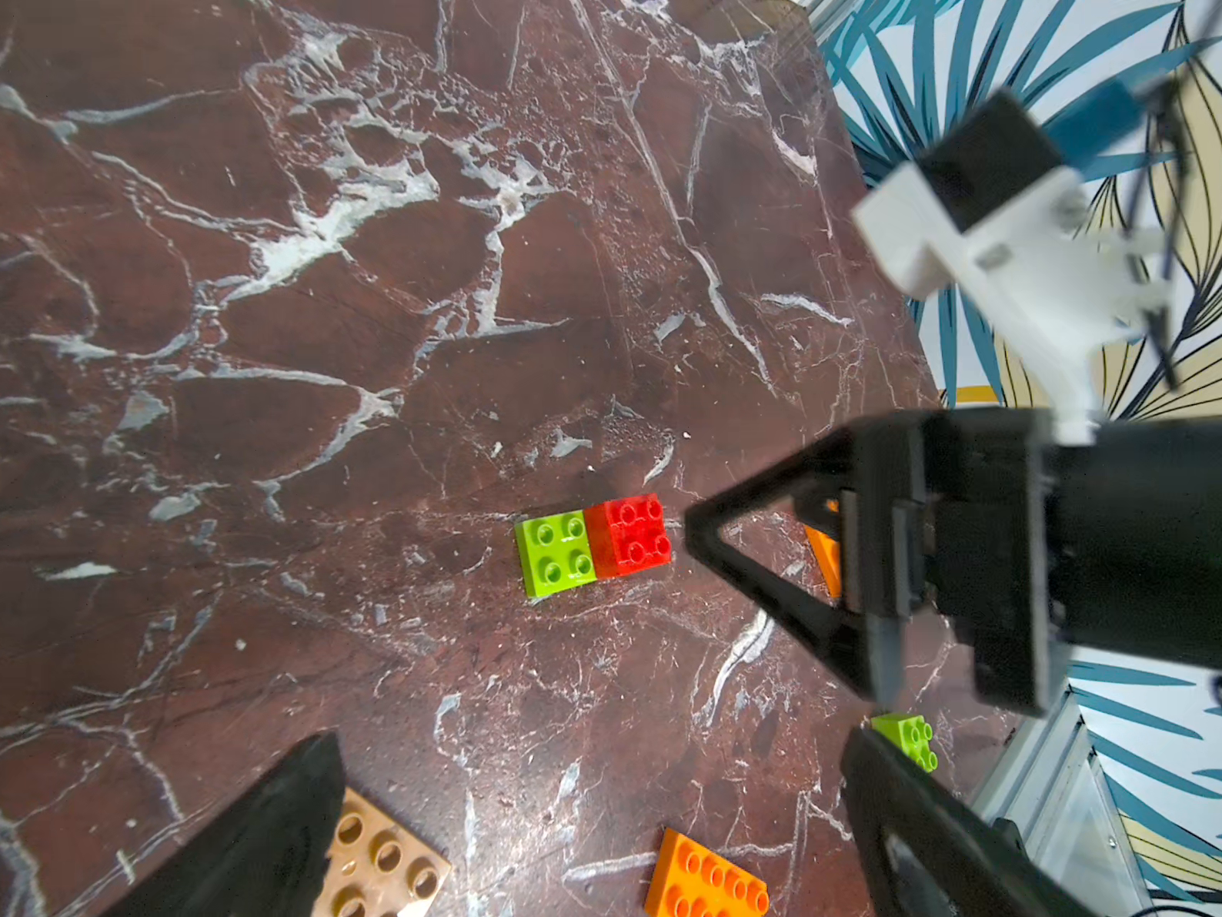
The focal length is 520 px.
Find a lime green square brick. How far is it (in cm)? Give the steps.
Location: (549, 537)
Opposite edges: (521, 560), (589, 547)
Size in pixels = sqrt((589 - 521)^2 + (560 - 547)^2) = 69 px
Real size: about 3.3 cm
Depth = focal length * real size / size in pixels = 520 * 3.3 / 69 = 24.9 cm
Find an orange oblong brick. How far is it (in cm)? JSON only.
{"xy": [702, 890], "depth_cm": 23.6}
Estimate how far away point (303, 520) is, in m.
0.190
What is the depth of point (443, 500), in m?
0.221
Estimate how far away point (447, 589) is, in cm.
21.4
